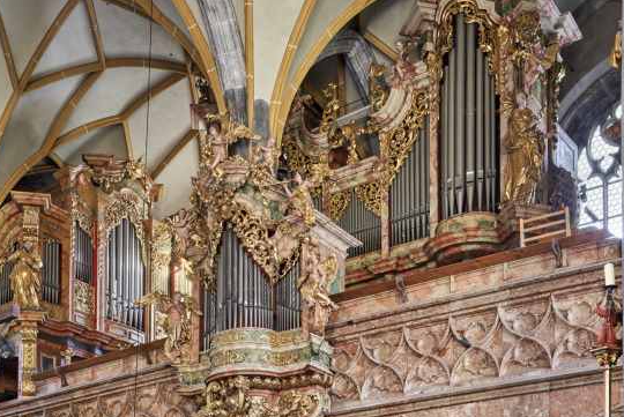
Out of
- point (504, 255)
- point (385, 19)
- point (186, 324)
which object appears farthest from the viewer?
point (385, 19)

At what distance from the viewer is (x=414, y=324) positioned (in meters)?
10.6

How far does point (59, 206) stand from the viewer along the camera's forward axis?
1667 cm

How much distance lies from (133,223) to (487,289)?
8.66 metres

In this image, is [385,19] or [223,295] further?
[385,19]

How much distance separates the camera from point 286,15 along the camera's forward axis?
1273 centimetres

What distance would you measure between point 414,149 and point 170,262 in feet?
20.6

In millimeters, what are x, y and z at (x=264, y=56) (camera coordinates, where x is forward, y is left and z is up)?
(12643, 589, 1875)

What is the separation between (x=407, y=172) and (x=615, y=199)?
3.05 metres

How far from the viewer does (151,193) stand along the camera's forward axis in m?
17.5

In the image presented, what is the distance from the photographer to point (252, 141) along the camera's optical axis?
12.3 metres

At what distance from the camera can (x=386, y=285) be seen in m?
11.0

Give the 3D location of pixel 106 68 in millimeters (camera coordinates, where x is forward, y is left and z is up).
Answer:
(16489, 3285, 2239)

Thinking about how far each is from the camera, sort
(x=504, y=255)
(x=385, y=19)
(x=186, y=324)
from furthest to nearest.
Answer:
(x=385, y=19) → (x=186, y=324) → (x=504, y=255)

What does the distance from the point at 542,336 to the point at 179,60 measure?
28.2ft

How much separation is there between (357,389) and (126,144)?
28.3 feet

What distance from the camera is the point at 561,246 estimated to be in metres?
9.77

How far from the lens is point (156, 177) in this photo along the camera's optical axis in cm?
1836

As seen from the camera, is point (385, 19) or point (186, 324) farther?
point (385, 19)

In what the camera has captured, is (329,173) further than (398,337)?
Yes

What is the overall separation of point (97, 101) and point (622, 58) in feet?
44.7

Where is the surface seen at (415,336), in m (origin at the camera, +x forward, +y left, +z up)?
(10.57, -1.06, -1.32)

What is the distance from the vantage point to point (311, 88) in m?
15.7
